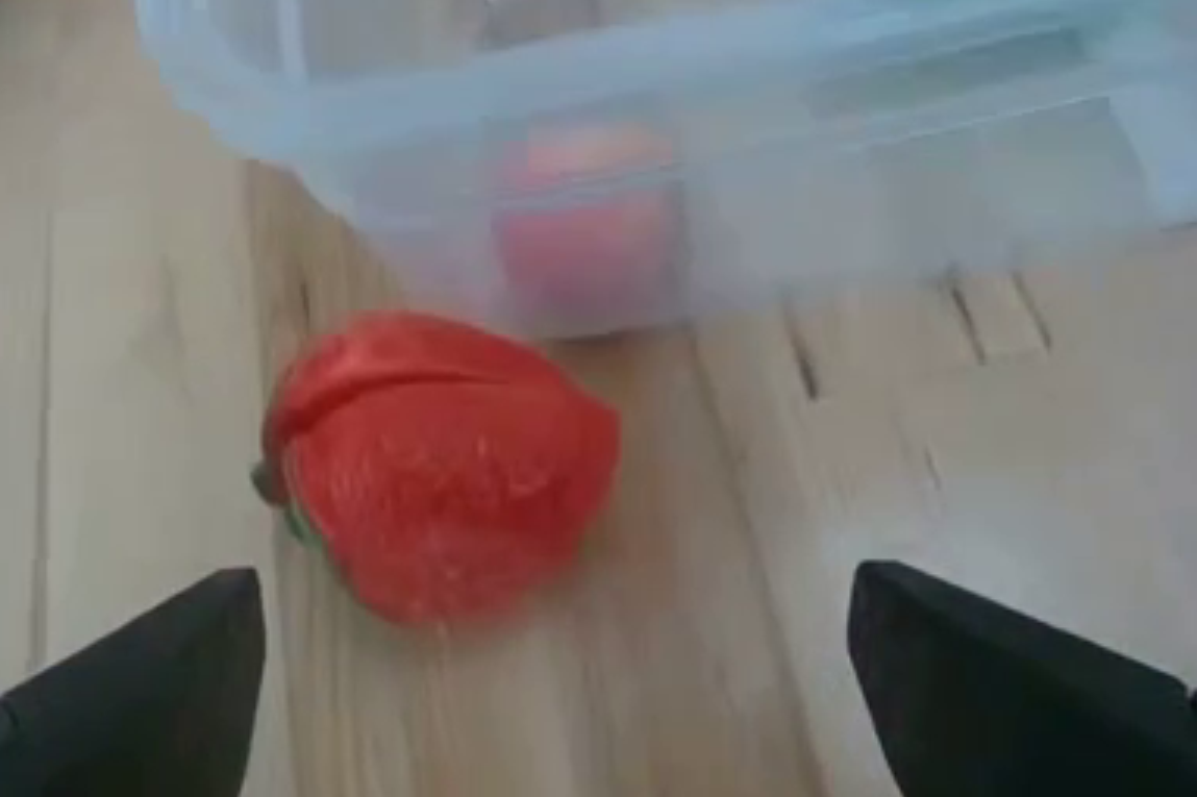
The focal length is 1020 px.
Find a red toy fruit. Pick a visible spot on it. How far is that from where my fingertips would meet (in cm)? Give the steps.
Where the fingertips would meet: pixel (561, 604), depth ≈ 10.9 cm
Red toy fruit: pixel (439, 467), depth ≈ 13.3 cm
Ahead = object depth - fingertip depth = 13.3 - 10.9 = 2.4 cm
Right of the fingertips ≈ -1.4 cm
Down from the fingertips ≈ -1.4 cm
Straight-line distance = sqrt(ahead^2 + right^2 + down^2) = sqrt(2.4^2 + (-1.4)^2 + (-1.4)^2) = 3.1 cm
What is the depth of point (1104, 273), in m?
0.16
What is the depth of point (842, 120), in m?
0.11
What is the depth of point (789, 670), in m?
0.15
